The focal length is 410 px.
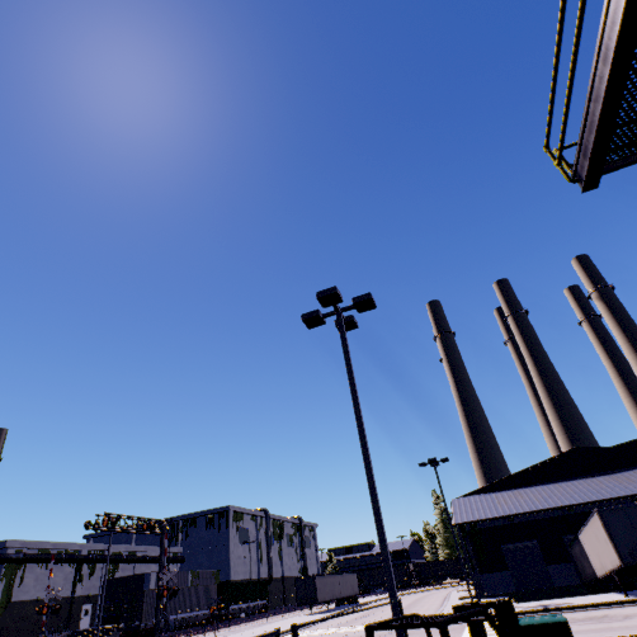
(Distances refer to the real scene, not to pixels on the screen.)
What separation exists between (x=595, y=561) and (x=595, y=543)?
105 inches

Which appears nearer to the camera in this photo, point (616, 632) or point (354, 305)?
point (354, 305)

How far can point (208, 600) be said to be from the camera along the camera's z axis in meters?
46.0

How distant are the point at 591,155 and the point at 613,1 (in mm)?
2044

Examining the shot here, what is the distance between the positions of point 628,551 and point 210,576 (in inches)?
2315

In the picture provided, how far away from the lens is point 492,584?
35481 mm

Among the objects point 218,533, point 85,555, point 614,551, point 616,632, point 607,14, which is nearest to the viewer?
point 607,14

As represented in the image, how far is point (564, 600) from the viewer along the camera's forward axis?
2572 centimetres

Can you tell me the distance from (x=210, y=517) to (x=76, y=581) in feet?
74.6

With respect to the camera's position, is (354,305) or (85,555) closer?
(354,305)

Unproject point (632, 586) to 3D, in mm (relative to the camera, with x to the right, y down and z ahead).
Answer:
(22364, 19197, 29742)

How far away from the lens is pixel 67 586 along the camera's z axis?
4899 cm

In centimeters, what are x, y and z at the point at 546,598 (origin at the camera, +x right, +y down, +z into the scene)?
(1859, 2296, 3388)

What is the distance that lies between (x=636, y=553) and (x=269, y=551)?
65.9 meters

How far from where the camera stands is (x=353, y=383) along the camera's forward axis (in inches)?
470

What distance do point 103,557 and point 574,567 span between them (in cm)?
5434

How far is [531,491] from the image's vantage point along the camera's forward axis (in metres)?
36.3

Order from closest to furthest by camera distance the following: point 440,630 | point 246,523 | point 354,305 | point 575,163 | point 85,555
point 440,630, point 575,163, point 354,305, point 85,555, point 246,523

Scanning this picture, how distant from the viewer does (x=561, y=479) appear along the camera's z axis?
123 ft

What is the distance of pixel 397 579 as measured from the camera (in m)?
77.5

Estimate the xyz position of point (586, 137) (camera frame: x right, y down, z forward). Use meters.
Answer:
(4.09, -2.76, 6.36)

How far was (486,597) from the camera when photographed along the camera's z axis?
116ft

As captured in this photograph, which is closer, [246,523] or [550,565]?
[550,565]
